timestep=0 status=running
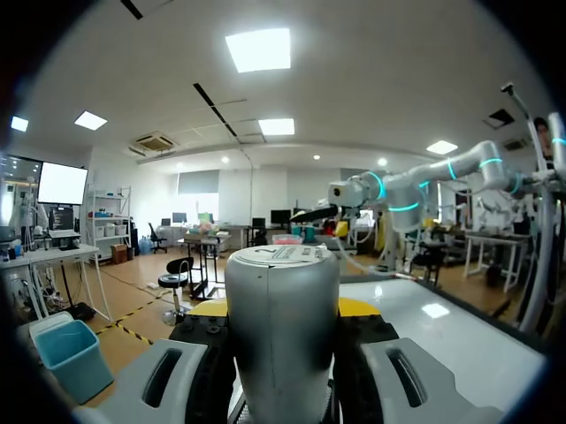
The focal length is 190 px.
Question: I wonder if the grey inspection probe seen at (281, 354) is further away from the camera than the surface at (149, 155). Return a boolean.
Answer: false

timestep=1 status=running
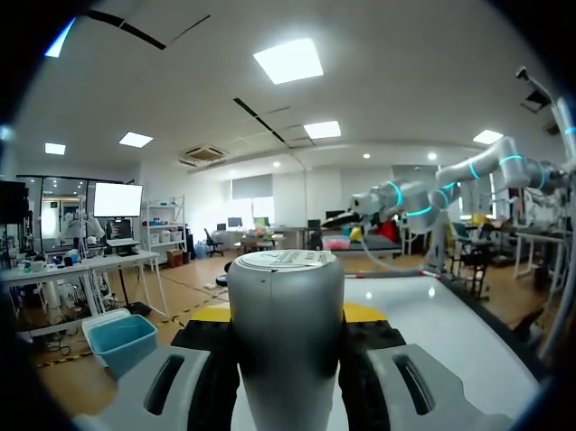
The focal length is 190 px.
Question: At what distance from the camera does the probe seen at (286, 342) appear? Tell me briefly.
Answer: Somewhere near 0.06 m.

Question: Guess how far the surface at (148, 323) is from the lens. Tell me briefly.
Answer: Close to 0.94 m.

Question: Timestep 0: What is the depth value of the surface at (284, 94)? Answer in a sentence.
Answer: Its depth is about 2.14 m.

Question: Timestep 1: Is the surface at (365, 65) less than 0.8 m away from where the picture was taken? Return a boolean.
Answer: false

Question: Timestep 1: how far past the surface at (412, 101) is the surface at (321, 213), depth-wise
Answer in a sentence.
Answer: That's about 3.13 m.

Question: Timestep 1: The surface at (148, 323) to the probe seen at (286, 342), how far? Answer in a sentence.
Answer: The distance is about 1.52 m.

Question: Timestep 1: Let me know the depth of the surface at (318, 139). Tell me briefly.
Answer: Somewhere near 3.72 m.

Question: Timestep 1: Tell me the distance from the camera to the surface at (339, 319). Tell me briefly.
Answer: Roughly 0.07 m.

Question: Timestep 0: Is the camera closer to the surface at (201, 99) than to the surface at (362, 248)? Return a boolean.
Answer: true

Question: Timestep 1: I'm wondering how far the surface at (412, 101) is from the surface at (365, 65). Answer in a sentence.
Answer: It's about 1.05 m.

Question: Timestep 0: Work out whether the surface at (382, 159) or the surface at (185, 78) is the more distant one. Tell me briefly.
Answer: The surface at (382, 159).

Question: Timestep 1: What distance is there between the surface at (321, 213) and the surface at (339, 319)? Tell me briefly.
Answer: Estimated: 5.11 m.

